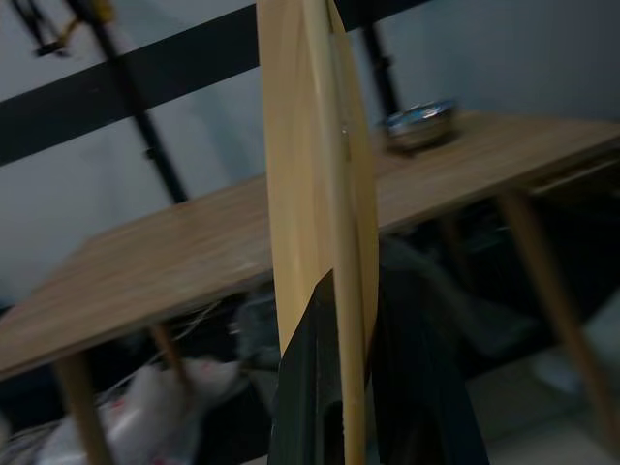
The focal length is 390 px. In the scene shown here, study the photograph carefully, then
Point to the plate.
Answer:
[316, 195]

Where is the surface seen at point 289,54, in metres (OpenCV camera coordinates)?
(-0.008, -0.069, 0.158)

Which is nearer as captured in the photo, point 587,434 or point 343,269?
point 343,269

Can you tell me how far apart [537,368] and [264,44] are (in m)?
1.042

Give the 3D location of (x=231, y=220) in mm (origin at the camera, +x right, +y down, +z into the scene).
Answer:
(-150, -8, 750)

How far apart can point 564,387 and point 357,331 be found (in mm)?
1032

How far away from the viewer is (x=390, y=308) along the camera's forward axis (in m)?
0.080

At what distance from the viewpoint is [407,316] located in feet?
0.258

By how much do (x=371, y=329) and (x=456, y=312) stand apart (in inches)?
36.27

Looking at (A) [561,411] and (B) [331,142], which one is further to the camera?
(A) [561,411]

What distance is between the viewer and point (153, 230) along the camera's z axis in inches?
34.84

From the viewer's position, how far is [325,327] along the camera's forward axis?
7.7cm

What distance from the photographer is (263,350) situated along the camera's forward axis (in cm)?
83.6

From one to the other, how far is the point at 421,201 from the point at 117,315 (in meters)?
0.429

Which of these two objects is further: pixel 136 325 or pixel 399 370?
pixel 136 325

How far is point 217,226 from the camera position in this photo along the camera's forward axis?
0.749 metres

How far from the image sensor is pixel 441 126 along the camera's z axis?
2.399 ft

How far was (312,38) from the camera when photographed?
6.8cm
